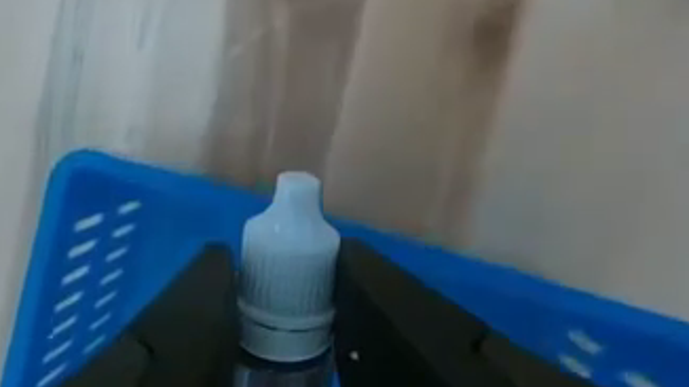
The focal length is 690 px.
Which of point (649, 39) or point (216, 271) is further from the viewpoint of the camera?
point (649, 39)

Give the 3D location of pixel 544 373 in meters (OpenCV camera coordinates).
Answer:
(0.018, 0.017, 0.070)

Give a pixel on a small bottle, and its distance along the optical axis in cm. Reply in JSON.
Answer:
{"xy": [288, 318], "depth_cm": 9.6}

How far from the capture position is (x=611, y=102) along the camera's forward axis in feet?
0.697

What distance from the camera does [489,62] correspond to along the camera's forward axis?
0.208m

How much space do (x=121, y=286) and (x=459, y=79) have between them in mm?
118

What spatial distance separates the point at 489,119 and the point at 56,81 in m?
0.132

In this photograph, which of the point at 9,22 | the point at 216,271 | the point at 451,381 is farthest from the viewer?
the point at 9,22

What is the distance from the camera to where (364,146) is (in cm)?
21.0

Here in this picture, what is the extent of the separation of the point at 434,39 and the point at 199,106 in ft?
0.238

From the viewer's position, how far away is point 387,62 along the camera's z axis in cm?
20.6

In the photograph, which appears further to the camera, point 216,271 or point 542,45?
point 542,45

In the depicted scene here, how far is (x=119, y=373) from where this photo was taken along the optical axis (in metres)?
0.063

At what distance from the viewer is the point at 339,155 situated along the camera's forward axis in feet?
0.690

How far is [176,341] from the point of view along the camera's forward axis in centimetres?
7.0

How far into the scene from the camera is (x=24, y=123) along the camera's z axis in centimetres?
20.1

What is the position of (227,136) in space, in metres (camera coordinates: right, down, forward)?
(-0.036, -0.017, 0.207)

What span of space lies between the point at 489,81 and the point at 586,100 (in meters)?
0.028
